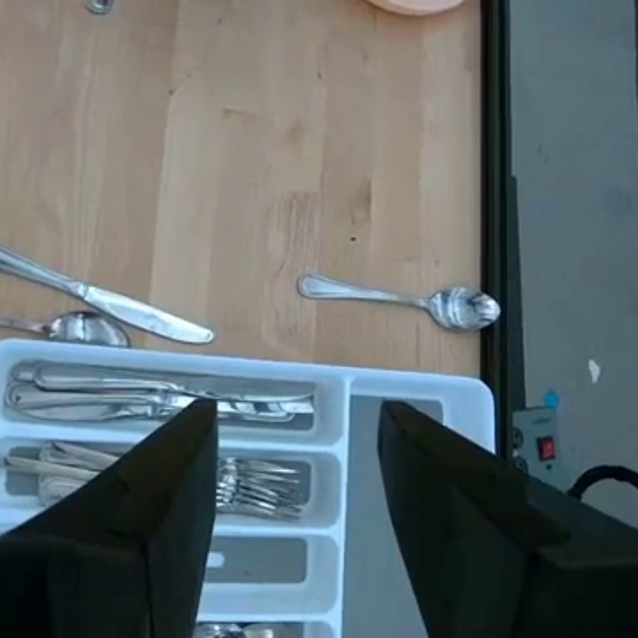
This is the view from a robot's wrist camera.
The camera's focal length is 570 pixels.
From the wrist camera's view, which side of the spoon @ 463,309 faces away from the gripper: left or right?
right
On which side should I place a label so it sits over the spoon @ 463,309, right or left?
right
